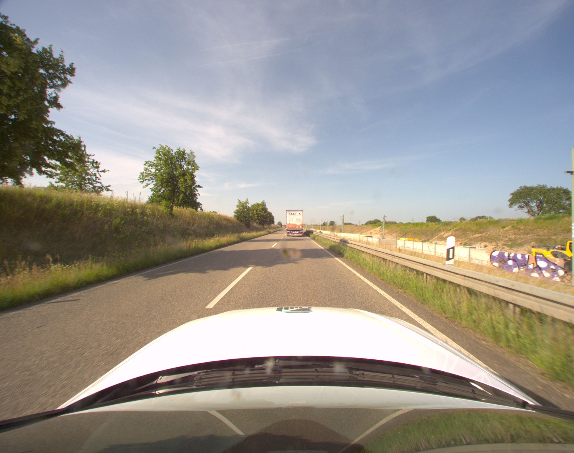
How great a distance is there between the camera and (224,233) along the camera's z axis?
28879 millimetres

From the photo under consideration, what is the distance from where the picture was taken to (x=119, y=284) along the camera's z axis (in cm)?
593

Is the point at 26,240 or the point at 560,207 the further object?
the point at 560,207

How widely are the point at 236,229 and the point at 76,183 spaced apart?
75.1ft

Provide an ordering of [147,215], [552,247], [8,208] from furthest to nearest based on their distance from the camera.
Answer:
[552,247] > [147,215] > [8,208]

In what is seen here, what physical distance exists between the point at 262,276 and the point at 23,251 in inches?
337

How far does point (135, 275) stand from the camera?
708 centimetres

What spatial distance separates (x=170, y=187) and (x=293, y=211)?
16.4 metres

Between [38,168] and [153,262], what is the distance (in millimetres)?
6927

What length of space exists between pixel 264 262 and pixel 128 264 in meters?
4.82

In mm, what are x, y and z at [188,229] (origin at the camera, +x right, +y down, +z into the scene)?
(-9712, 356, 20312)

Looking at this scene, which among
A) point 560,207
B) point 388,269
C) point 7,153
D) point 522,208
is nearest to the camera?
point 388,269

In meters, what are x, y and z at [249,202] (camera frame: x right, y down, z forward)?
(-9.71, -5.08, 49.53)

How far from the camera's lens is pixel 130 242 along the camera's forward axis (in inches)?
490

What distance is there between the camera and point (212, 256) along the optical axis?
11.6 metres

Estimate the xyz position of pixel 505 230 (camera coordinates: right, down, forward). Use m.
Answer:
(43.47, 1.03, 43.57)

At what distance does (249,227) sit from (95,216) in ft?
121

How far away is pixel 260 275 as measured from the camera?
22.0 ft

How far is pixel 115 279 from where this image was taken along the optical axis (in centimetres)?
658

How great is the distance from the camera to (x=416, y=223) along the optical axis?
7717 centimetres

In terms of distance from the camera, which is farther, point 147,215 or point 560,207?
point 560,207

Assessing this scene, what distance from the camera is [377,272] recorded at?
6466 millimetres

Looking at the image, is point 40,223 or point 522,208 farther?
point 522,208
